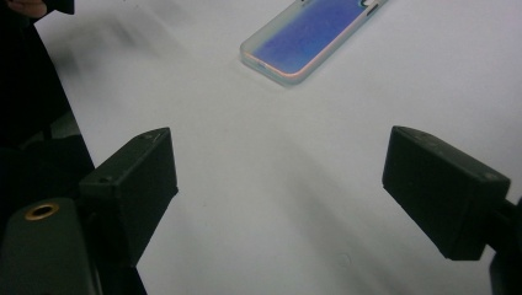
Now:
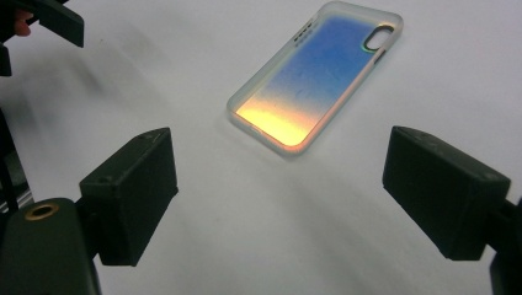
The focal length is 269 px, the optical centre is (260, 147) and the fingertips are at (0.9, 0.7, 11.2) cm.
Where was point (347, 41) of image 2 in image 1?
[347, 0]
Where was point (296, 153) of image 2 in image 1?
[294, 81]
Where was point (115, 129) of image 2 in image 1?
[145, 72]
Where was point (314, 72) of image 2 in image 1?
[316, 24]
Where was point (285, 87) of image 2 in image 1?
[289, 36]
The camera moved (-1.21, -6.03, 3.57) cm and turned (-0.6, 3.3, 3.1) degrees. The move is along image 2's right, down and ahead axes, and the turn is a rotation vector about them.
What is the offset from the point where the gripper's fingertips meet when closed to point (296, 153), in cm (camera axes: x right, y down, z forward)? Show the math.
In image 1: (294, 81)
Lens distortion: small
With the camera's turn undone = (294, 81) rotated by (0.6, -3.3, -3.1) degrees = (275, 77)
Disparity in y = 77 - 153 = -76 px
Pixels from centre = 77 - 147 = -70 px
Depth = (focal length · move down - pixels from centre · move ahead) / disparity = (269 · (-6.03) - (-70) · 3.57) / (-76) = (-1622.07 - (-249.9)) / (-76) = -1372.17 / (-76) = 18.1 cm
Right of the camera = (x - centre x) · depth / focal length = (296 - 260) · 18.1 / 269 = 2.4 cm
Down from the camera = (y - centre y) · depth / focal length = (153 - 147) · 18.1 / 269 = 0.4 cm
Offset = (right, down, depth) - fingertips = (2.4, 0.4, 18.1) - (0.9, 0.7, 11.2) = (1.5, -0.3, 6.9) cm
Between the fingers? no
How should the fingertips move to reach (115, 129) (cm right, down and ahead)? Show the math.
In image 1: (145, 72)
Lens distortion: small
With the camera's turn undone = (145, 72) rotated by (0.6, -3.3, -3.1) degrees = (122, 74)
Disparity in y = 74 - 129 = -55 px
Pixels from centre = 74 - 147 = -73 px
Depth = (focal length · move down - pixels from centre · move ahead) / disparity = (269 · (-6.03) - (-73) · 3.57) / (-55) = (-1622.07 - (-260.61)) / (-55) = -1361.46 / (-55) = 24.8 cm
Right of the camera ≈ -13.6 cm
Down from the camera ≈ -1.6 cm
Offset = (right, down, depth) - fingertips = (-13.6, -1.6, 24.8) - (0.9, 0.7, 11.2) = (-14.5, -2.3, 13.6) cm
Between the fingers? no
